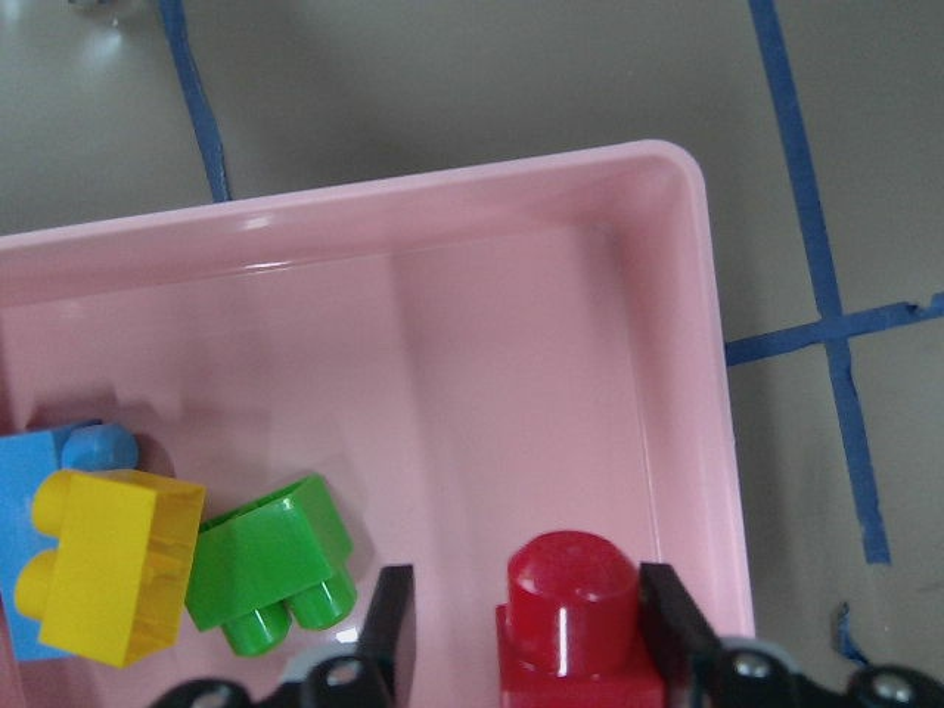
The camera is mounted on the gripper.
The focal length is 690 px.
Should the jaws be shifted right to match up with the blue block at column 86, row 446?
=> No
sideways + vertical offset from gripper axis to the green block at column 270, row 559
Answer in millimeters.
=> 94 mm to the left, 35 mm down
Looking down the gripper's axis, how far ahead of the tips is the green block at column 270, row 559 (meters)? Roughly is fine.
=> About 0.11 m
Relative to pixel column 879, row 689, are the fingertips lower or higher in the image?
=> Higher
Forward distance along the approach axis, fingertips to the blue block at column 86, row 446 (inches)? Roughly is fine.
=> About 5 in
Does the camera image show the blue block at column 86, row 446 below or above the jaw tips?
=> Above
